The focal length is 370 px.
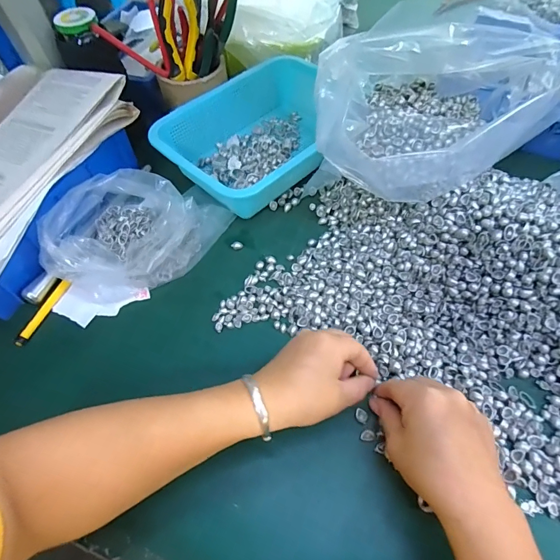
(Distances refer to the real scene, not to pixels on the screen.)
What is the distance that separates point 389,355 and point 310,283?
115 mm

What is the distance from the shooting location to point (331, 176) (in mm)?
490

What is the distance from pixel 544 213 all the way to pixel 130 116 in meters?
0.479

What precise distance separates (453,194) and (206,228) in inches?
11.29

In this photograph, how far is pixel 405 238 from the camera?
411 mm

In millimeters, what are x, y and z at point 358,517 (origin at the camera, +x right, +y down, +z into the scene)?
(64, 192, 303)

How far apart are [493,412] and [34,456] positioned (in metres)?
0.364

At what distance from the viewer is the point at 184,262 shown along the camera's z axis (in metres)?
0.449

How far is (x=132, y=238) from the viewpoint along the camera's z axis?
16.97 inches

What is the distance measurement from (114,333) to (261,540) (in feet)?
0.814

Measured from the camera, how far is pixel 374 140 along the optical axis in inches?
16.76

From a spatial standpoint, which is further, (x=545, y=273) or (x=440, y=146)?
(x=440, y=146)

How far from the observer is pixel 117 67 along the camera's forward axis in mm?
495

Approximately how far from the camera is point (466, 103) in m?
0.482

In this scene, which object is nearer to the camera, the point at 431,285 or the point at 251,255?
the point at 431,285

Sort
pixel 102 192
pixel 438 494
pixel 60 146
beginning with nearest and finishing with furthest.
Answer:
pixel 438 494 < pixel 60 146 < pixel 102 192

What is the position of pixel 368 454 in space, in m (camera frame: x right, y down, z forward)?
(0.077, 0.153, 0.327)

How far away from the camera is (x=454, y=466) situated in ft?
0.817

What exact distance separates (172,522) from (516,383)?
328mm

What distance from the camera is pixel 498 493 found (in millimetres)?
247

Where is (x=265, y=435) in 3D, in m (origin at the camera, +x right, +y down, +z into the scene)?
(-0.011, 0.120, 0.288)

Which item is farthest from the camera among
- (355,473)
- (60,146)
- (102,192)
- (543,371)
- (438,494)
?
(102,192)

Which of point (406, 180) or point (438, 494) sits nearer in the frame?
point (438, 494)
